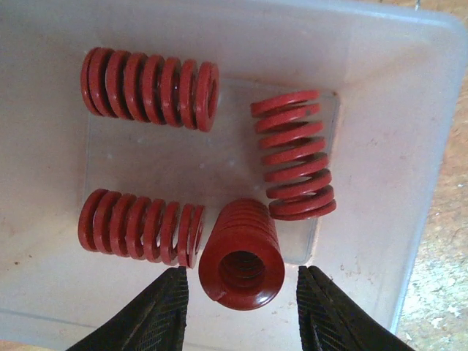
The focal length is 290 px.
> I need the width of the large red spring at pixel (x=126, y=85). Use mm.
27 mm
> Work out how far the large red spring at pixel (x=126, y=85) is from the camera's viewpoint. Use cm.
11.1 cm
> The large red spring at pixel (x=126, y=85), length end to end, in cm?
5.5 cm
